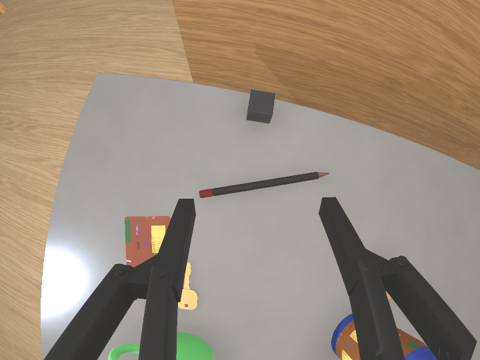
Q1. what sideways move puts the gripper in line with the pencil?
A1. 14 millimetres right

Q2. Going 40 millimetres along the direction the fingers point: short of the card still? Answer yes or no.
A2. yes

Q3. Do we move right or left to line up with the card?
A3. left

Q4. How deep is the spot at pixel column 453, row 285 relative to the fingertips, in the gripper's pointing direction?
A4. 33 millimetres

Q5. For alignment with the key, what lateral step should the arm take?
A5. 63 millimetres left

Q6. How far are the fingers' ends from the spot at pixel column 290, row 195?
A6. 158 millimetres

